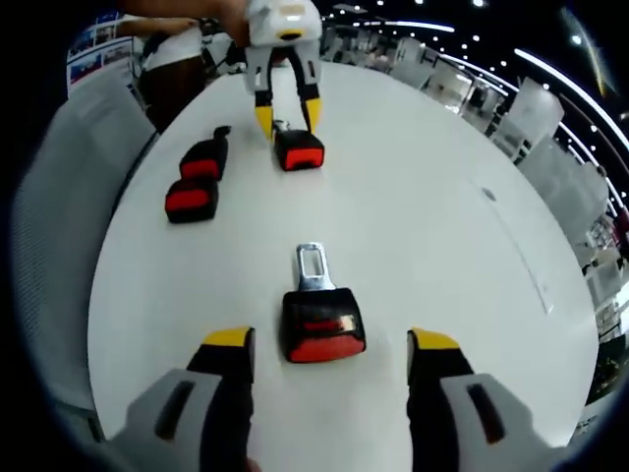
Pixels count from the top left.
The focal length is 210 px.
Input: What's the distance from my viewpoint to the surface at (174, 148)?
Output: 243 millimetres
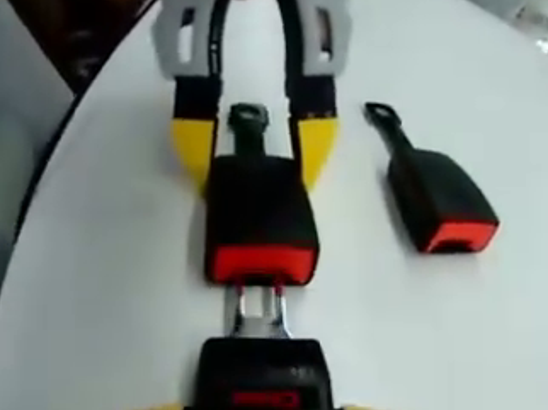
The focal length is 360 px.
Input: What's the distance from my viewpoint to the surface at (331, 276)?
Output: 173 millimetres
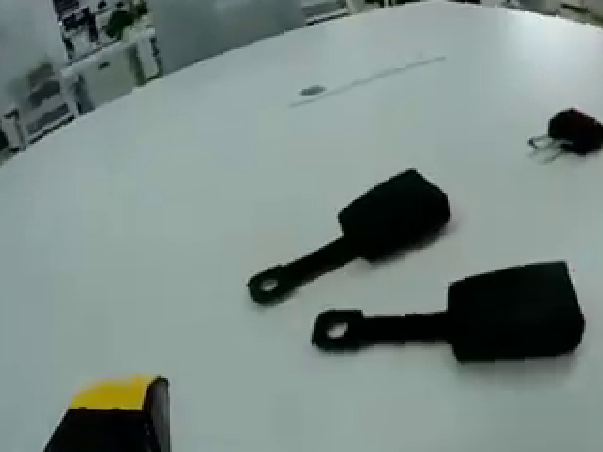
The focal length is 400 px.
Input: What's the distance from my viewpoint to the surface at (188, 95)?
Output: 598 millimetres
